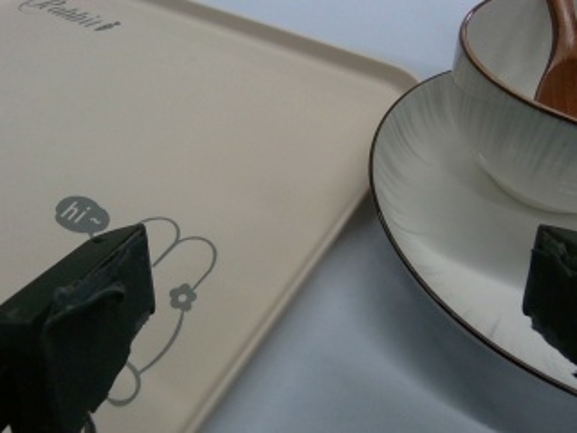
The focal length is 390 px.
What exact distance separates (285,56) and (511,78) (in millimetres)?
147

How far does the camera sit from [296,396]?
142mm

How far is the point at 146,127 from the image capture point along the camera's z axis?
235 mm

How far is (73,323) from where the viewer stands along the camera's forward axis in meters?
0.07

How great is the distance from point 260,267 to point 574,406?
12.9cm

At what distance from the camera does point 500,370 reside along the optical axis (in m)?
0.14

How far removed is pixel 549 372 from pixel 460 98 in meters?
0.10

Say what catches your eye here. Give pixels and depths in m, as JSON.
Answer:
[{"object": "white bowl", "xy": [556, 152], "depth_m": 0.125}, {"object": "white plate", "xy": [466, 271], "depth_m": 0.160}]

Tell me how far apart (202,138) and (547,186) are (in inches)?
6.76

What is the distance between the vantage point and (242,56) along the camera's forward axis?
27.7 cm

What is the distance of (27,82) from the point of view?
268mm

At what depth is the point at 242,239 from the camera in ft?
0.60

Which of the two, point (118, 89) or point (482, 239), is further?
point (118, 89)

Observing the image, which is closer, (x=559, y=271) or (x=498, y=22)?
(x=559, y=271)

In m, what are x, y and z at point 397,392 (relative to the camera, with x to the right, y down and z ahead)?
(0.040, 0.064, 0.141)

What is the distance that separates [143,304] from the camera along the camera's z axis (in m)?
0.09

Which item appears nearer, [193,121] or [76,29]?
[193,121]

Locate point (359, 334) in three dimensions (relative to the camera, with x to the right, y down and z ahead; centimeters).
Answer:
(2.8, 4.7, 15.5)
